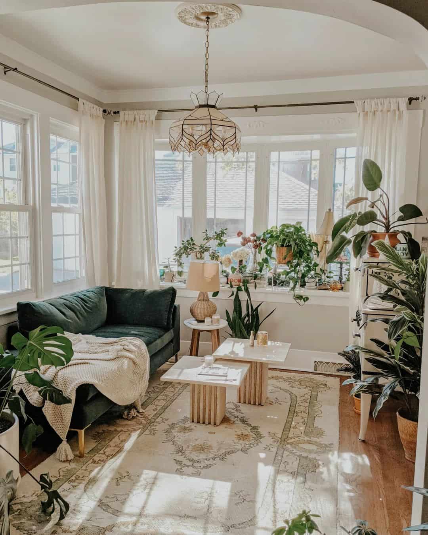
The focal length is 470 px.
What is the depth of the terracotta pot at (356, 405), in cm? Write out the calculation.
Edges: (356, 395), (357, 414)
Real span ≈ 15.0 cm
Span in pixels = √((357 - 356)² + (414 - 395)²) = 19 px
Depth = focal length × real span / span in pixels = 470 × 15.0 / 19 = 371.1 cm
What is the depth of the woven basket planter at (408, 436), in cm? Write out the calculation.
Edges: (399, 409), (414, 462)
Real span ≈ 34.2 cm
Span in pixels = √((414 - 399)² + (462 - 409)²) = 55 px
Depth = focal length × real span / span in pixels = 470 × 34.2 / 55 = 292.3 cm
